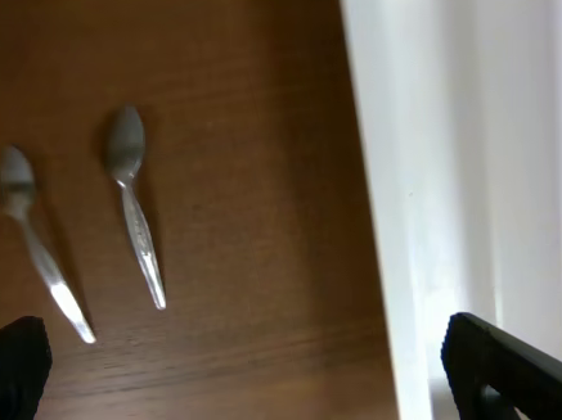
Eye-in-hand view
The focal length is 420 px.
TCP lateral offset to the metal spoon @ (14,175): 0.145 m left
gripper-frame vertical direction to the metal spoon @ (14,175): down
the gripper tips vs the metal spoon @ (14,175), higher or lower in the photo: lower
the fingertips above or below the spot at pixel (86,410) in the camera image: above
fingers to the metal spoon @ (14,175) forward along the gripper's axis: 0.164 m
